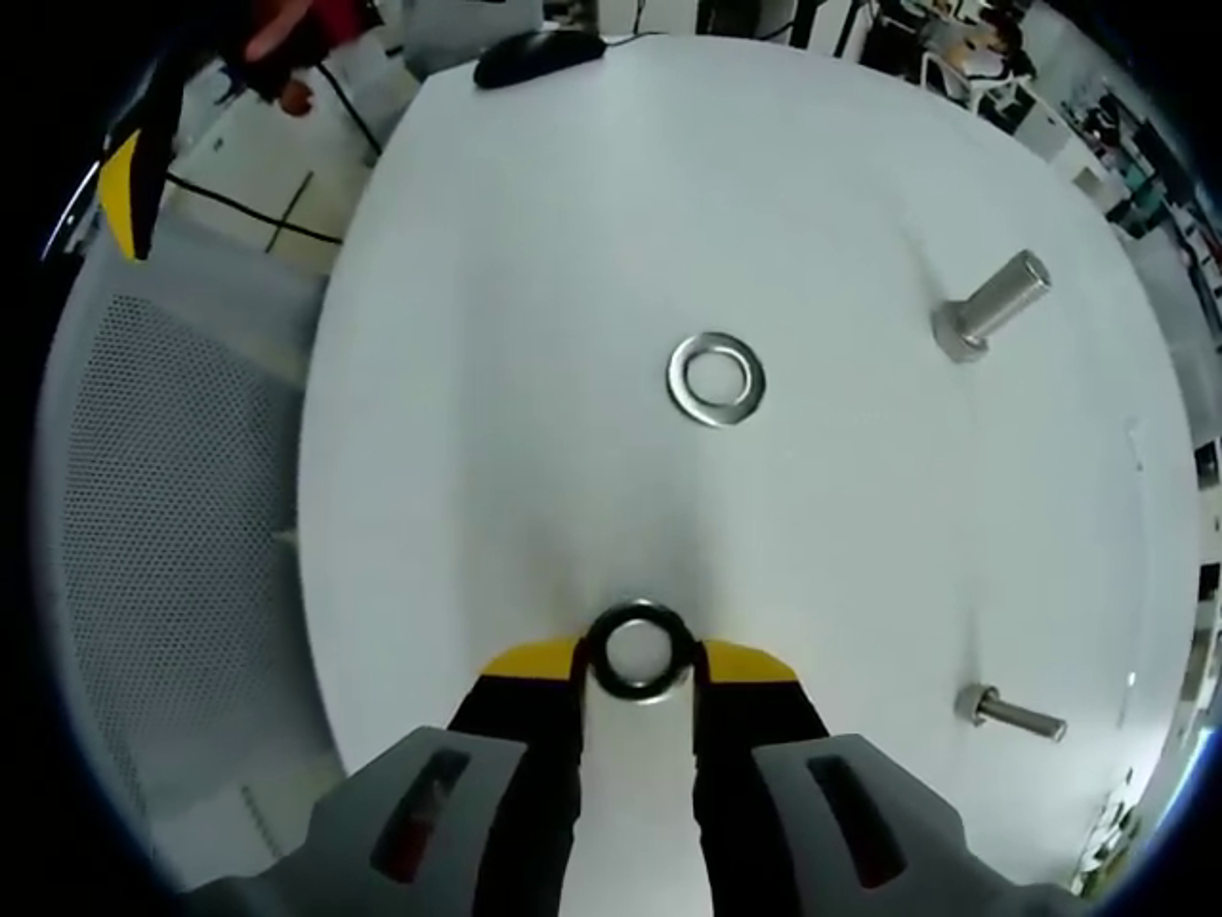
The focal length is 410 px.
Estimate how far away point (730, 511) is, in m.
0.128
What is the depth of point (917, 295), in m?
0.144
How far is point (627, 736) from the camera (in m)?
0.114
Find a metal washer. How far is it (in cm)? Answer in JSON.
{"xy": [715, 415], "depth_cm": 13.4}
